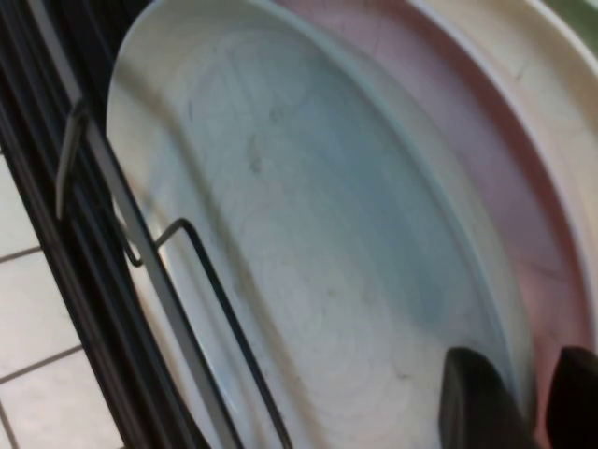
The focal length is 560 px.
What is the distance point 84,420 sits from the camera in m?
0.264

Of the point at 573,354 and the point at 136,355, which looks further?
the point at 136,355

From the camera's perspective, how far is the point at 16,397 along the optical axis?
0.255 m

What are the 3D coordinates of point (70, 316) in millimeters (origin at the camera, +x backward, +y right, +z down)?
(-273, -106, 41)

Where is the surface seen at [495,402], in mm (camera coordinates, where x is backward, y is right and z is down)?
(-90, 32, 27)

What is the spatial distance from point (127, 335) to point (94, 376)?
0.102 ft

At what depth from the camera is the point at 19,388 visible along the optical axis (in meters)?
0.256

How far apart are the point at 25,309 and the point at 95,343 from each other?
37 millimetres

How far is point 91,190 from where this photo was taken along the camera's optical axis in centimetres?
26.0

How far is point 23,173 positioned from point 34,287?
0.056 m

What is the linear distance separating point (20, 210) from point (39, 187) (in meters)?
0.018

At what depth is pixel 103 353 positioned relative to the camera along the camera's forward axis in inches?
10.44

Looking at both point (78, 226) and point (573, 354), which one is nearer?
point (573, 354)

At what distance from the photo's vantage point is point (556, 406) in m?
0.114

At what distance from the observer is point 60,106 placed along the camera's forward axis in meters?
0.270

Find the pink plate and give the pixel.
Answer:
(486, 140)

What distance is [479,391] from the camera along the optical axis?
3.66 inches

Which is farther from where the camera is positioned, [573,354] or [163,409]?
[163,409]
